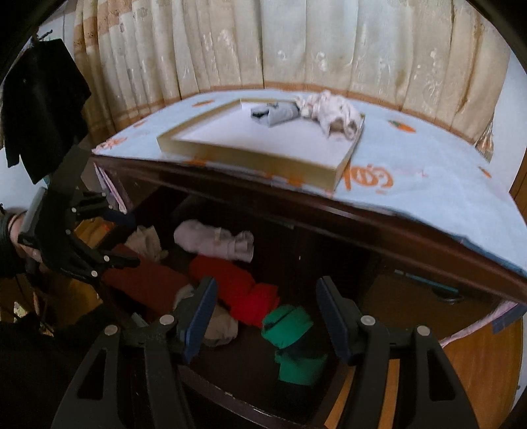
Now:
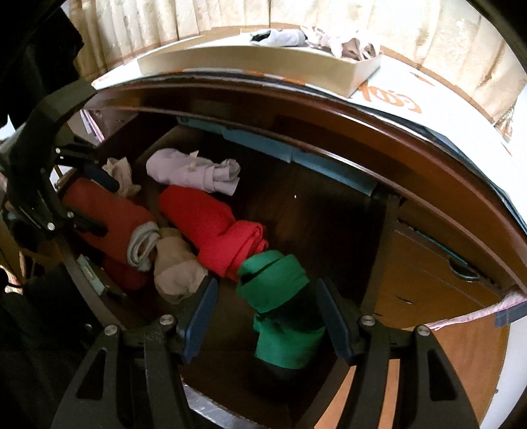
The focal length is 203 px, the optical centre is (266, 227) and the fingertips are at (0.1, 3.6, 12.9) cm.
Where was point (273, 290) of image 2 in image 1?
[288, 332]
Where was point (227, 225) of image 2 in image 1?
[249, 287]
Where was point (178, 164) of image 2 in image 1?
[202, 235]
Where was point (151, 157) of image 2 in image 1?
[177, 228]
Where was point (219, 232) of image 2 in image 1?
[244, 292]
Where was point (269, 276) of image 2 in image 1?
[285, 322]
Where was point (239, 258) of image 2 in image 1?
[262, 311]
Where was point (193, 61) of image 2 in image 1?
[209, 154]
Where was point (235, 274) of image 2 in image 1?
[260, 323]
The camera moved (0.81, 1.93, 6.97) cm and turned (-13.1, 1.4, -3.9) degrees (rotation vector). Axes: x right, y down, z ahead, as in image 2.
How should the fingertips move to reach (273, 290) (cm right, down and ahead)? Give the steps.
Match in image 1: (288, 332)
Lens distortion: too large to triangulate
Estimated depth: about 14.7 cm
Right of the camera = (x - centre x) * depth / focal length = (273 - 266) * 14.7 / 203 = 0.5 cm
Down from the camera = (y - centre y) * depth / focal length = (290 - 227) * 14.7 / 203 = 4.6 cm
From the fingertips = (right, down, depth) - fingertips = (0.5, 4.6, 14.7) - (0.1, 3.6, 12.9) = (0.4, 1.0, 1.8) cm
Is that point where the fingertips would close? maybe
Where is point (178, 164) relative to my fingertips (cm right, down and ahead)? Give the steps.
Match in image 1: (202, 235)
Lens distortion: too large to triangulate
Estimated depth: about 23.8 cm
Right of the camera: about -11.4 cm
Down from the camera: about -8.2 cm
From the fingertips = (right, down, depth) - fingertips = (-11.4, -8.2, 23.8) - (0.1, 3.6, 12.9) = (-11.5, -11.8, 10.9) cm
Is that point where the fingertips would close? no
